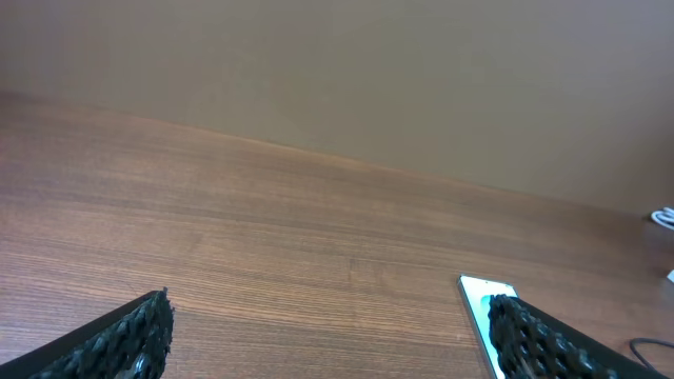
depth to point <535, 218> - 61.3 centimetres.
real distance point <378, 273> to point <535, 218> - 38.7 centimetres.
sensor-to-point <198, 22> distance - 51.0 centimetres.
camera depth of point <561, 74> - 58.0 centimetres.
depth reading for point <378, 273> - 38.5 centimetres.
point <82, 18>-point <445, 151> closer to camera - Point <82, 18>.
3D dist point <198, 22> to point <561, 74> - 60.0 centimetres.
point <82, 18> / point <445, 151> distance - 62.5 centimetres.
